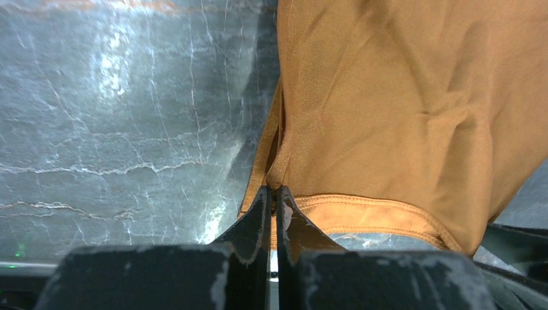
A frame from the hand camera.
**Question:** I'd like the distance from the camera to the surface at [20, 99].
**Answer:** 5 in

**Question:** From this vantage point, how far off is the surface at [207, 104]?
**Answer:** 6 in

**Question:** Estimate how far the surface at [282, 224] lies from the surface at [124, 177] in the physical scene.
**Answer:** 5 in

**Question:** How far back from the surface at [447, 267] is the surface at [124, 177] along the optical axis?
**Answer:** 5 in

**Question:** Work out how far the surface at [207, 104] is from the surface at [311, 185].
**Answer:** 4 in

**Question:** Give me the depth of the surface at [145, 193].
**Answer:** 7 in

